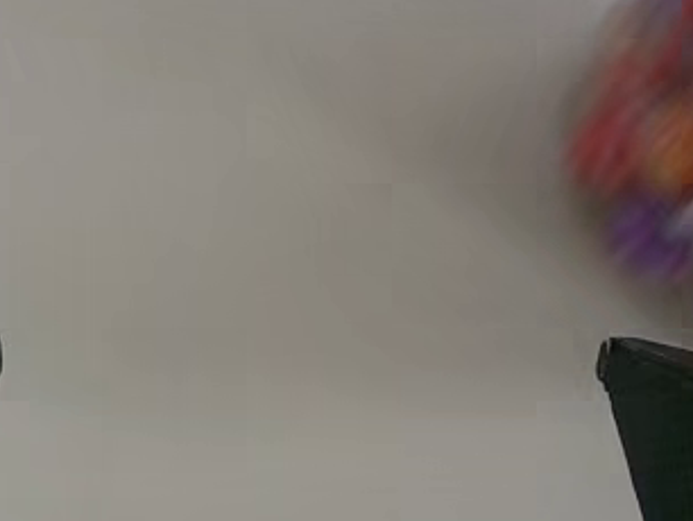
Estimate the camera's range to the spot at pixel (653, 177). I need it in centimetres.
24.6 cm
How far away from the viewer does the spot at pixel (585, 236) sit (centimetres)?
26.5 cm
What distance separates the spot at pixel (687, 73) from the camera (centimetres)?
22.6 cm
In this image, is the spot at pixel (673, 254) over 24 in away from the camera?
No
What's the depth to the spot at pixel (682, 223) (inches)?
9.7 in
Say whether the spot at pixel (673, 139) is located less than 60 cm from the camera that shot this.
Yes
